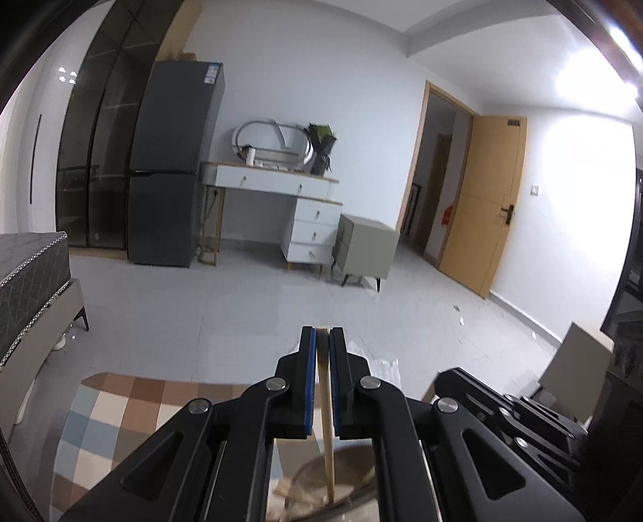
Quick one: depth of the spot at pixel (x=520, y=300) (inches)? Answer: Its depth is about 75.4 inches.
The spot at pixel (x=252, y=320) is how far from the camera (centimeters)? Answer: I'd say 118.7 centimeters.
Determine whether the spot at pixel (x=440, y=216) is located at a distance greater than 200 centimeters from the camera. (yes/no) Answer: yes
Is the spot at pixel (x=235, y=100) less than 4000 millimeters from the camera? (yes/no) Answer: yes
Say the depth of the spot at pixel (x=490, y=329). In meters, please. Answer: Somewhere near 1.580 meters.
